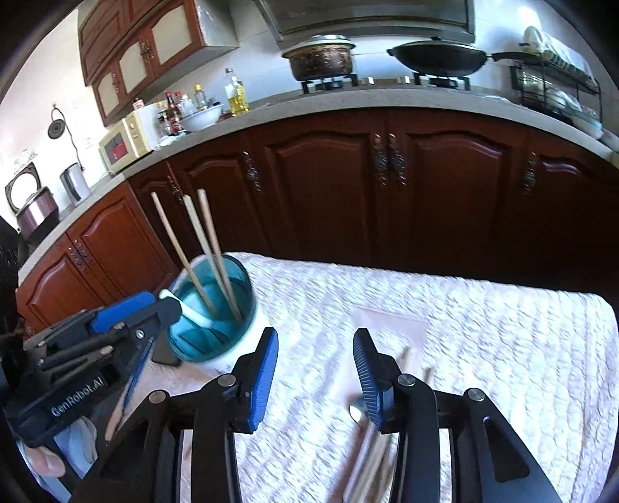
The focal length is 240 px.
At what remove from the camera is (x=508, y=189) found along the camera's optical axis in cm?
45.7

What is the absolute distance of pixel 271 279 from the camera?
1.185 feet

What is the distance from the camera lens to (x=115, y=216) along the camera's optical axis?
83.3 centimetres

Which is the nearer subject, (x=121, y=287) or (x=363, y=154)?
(x=363, y=154)

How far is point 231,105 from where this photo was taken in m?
0.83

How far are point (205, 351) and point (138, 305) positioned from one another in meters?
0.14

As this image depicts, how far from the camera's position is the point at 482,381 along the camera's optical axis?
0.21 m

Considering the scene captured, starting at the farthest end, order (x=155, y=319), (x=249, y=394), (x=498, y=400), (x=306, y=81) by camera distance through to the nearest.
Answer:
(x=306, y=81) → (x=498, y=400) → (x=155, y=319) → (x=249, y=394)

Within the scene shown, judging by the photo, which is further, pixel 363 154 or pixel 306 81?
pixel 306 81

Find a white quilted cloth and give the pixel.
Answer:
[502, 348]

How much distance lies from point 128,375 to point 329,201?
68.4 centimetres

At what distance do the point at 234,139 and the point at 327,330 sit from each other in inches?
24.36

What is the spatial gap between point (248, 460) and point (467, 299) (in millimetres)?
330

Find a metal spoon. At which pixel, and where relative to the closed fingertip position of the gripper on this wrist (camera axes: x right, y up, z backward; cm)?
[358,411], offset (5.2, -11.9, -10.6)

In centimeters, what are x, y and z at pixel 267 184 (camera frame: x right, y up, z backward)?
(-14.1, 28.3, -71.1)

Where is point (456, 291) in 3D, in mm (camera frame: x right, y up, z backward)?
(184, -21, -264)

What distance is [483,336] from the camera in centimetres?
23.6

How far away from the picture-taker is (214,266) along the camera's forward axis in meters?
0.26

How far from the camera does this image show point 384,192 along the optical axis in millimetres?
611
